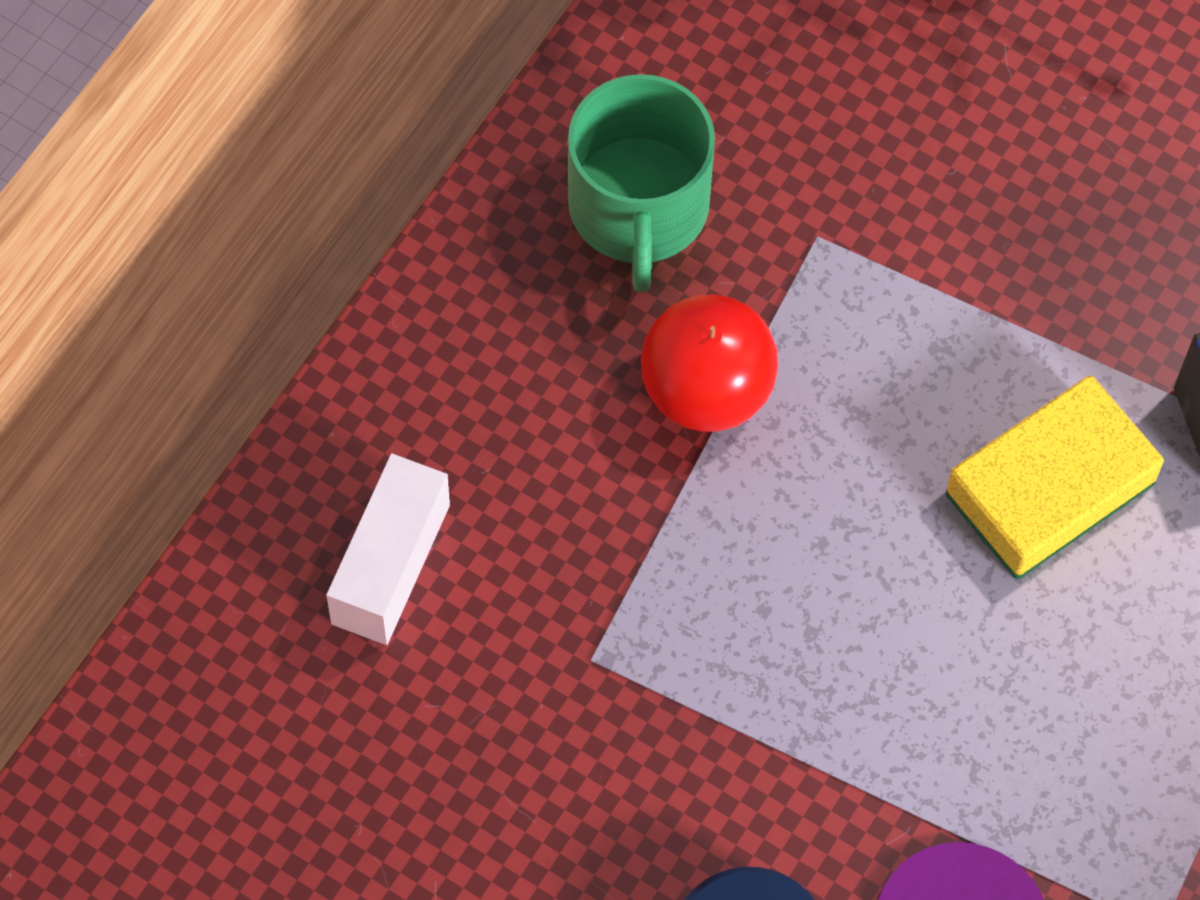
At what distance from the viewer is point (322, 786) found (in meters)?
1.92

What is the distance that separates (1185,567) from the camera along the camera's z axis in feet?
6.49

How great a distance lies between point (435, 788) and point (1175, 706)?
0.41 metres

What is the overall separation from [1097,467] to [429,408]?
0.38m

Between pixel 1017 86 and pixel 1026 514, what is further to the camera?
pixel 1017 86

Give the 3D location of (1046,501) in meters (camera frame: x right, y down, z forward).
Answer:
(0.250, 0.029, 1.955)

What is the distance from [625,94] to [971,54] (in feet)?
0.75

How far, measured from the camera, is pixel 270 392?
2.50m

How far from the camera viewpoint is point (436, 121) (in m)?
2.52

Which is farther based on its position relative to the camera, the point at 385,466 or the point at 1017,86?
the point at 1017,86

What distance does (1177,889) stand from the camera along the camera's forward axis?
190.3 centimetres

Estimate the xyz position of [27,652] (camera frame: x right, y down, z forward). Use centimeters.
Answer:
(-38.2, 13.5, 232.9)

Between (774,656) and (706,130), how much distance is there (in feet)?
1.01

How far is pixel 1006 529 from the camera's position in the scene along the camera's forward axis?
1.95 metres

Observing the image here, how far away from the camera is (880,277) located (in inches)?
80.67

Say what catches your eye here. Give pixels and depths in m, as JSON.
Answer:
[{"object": "block", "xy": [388, 549], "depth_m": 1.930}]

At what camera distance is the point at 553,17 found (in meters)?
2.64

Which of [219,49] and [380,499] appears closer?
[380,499]
